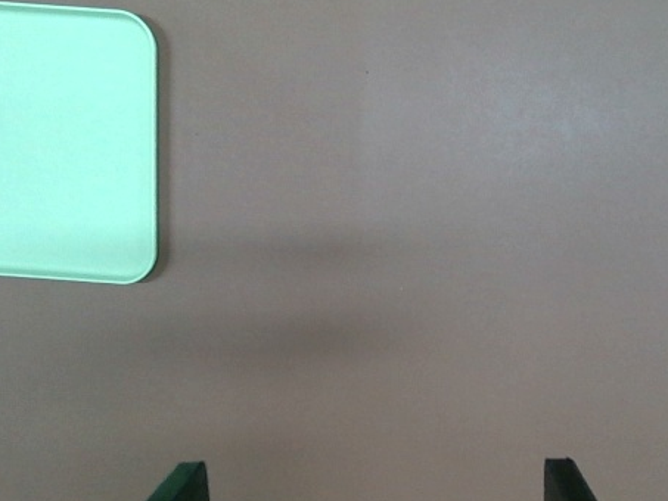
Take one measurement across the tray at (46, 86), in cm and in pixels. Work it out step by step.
Physical size ≈ 26.7 cm
Edge pixels: (48, 6), (48, 277)
Size in the image = 277 - 6 = 271 px
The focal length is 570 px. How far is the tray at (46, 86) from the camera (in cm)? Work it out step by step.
Distance from the camera = focal length * physical size / size in the image = 570 * 26.7 / 271 = 56.2 cm
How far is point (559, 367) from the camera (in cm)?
59.6
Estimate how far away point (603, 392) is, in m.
0.60
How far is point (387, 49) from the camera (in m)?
0.55
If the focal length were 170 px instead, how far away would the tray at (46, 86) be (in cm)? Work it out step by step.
Distance from the camera = focal length * physical size / size in the image = 170 * 26.7 / 271 = 16.7 cm
